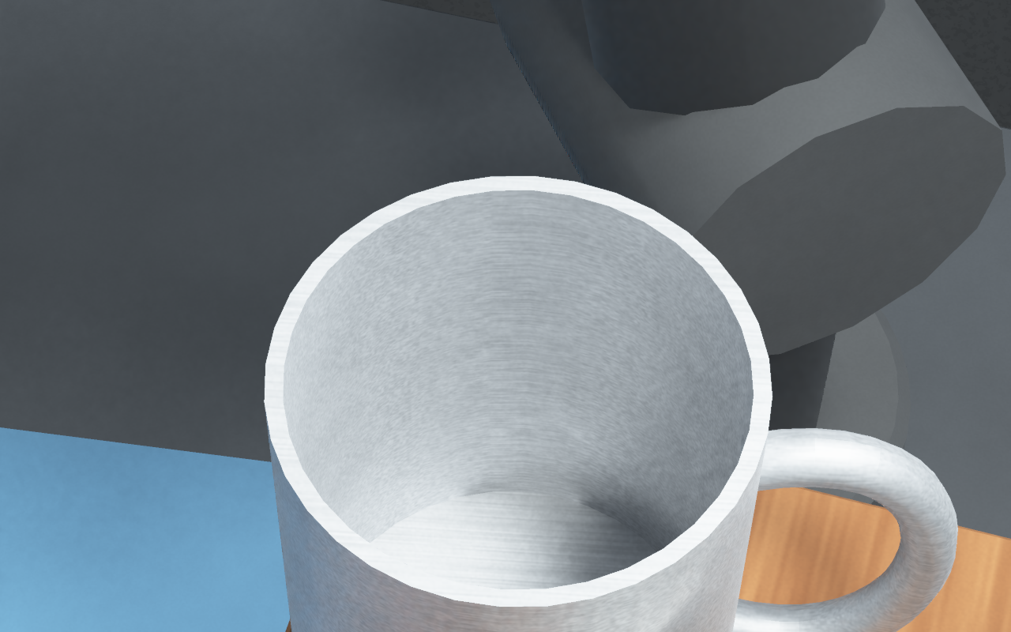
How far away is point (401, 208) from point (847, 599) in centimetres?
11.4

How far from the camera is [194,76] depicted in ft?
2.864

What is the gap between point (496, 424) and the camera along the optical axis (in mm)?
528

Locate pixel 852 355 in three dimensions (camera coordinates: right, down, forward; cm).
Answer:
(9.8, 1.1, 77.4)

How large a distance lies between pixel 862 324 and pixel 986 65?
1139 millimetres

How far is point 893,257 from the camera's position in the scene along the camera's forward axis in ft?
2.143

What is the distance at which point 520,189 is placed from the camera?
46.4cm

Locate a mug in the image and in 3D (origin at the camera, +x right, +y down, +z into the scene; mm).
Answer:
(550, 430), at (9, 22, 528)

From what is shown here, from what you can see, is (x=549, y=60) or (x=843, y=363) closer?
(x=549, y=60)

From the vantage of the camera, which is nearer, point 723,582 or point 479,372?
point 723,582

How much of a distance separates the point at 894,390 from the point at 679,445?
0.900 ft

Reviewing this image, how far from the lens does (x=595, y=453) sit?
20.87 inches

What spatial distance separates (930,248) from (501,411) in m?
0.172

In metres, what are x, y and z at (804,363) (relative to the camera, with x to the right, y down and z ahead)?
(0.078, 0.012, 0.713)

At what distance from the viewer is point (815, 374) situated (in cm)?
72.8

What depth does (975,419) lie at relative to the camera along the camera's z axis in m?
0.805

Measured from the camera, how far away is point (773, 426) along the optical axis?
0.733 m

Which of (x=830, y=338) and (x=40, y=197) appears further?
(x=40, y=197)
